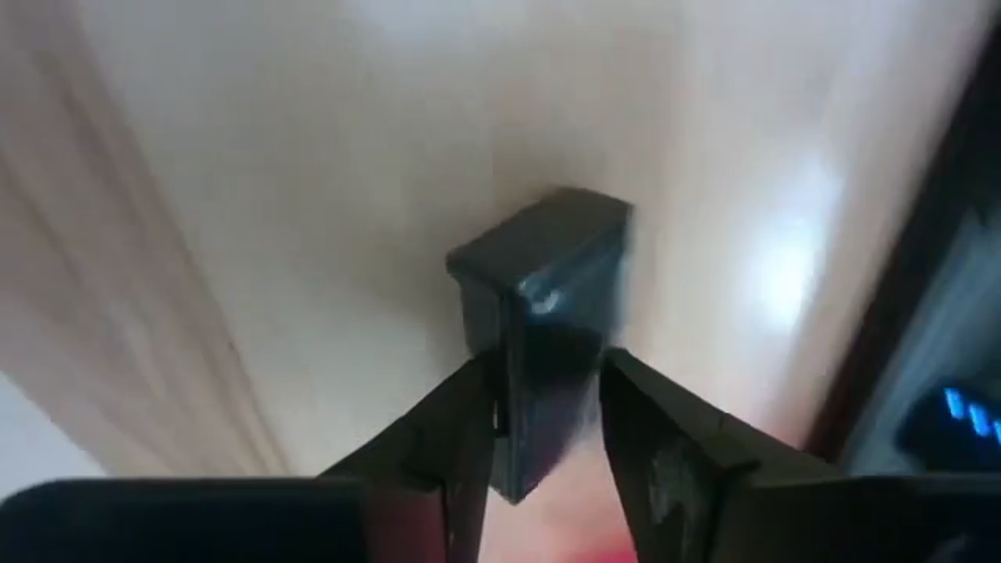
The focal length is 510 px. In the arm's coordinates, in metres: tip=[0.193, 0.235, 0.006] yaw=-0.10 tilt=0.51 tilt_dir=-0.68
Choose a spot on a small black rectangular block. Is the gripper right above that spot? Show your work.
Small black rectangular block: pixel (545, 338)
Spot straight below the gripper: (551, 375)
Error right in the image ~ -0.007 m
Error up in the image ~ 0.018 m
Image right, in the arm's axes = (cos(yaw), sin(yaw)) = (cos(-0.10), sin(-0.10)) = (0.995, -0.100)
Image up, in the arm's axes = (-sin(yaw), cos(yaw)) = (0.100, 0.995)
Move = error right * image right + error up * image up = -0.007 * (0.995, -0.100) + 0.018 * (0.100, 0.995) = (-0.005, 0.019) m
Target = tip + move = (0.193, 0.235) + (-0.005, 0.019) = (0.188, 0.254) m
Distance to move = sqrt((-0.005)**2 + 0.019**2) = 0.01965 m
Lined up (within 0.02 m)? 0.01965 < 0.02, so yes
